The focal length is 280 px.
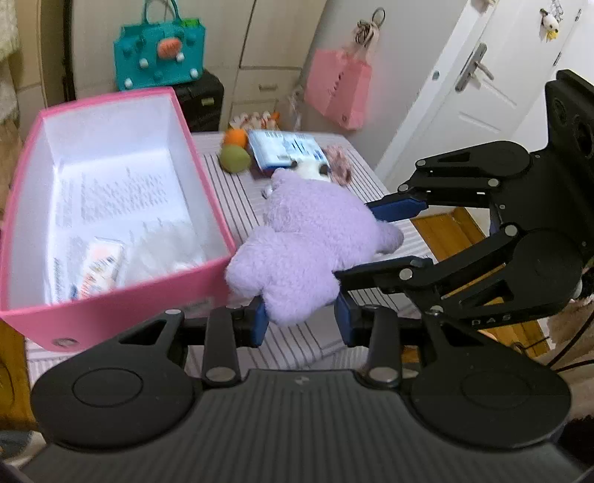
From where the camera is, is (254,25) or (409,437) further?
(254,25)

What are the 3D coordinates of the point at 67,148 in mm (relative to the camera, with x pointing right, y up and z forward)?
(-334, 117, 280)

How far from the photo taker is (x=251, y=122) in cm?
127.2

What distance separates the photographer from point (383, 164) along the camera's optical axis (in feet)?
3.295

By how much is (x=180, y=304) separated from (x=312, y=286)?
0.126 meters

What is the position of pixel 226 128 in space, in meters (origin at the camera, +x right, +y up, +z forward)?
(-0.359, 0.494, 1.270)

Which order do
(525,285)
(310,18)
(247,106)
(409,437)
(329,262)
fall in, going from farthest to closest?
1. (247,106)
2. (310,18)
3. (329,262)
4. (525,285)
5. (409,437)

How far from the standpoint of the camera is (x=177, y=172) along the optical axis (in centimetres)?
35.4

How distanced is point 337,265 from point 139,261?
17.4cm

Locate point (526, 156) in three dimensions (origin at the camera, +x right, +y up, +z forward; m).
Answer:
(0.152, 0.049, 0.134)

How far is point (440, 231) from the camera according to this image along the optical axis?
157.9 cm

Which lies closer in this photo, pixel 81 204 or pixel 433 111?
pixel 81 204

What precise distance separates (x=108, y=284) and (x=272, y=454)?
264 millimetres

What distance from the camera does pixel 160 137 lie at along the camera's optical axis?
0.366m

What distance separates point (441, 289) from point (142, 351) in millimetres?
131

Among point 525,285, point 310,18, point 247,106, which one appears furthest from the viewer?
point 247,106

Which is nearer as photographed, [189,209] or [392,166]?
[189,209]

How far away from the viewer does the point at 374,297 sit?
0.340 m

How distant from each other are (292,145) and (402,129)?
0.630 meters

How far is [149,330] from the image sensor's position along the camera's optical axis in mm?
81

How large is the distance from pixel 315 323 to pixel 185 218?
0.201m

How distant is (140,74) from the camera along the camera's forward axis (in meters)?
0.660

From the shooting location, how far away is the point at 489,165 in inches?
5.90
